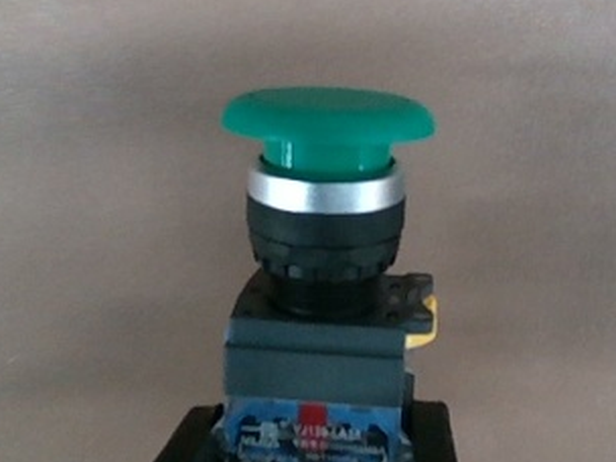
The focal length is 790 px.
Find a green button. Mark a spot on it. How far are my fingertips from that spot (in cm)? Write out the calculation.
Where the fingertips would meet: at (313, 444), depth: about 16.4 cm
Green button: at (327, 126), depth: about 13.8 cm
Ahead = object depth - fingertip depth = 13.8 - 16.4 = -2.6 cm
Right of the fingertips: about 0.4 cm
Down from the fingertips: about -6.5 cm
Total distance = sqrt(ahead^2 + right^2 + down^2) = sqrt((-2.6)^2 + 0.4^2 + (-6.5)^2) = 7.0 cm
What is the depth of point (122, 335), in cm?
24.1
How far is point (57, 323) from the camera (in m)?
0.242
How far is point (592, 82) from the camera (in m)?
0.210
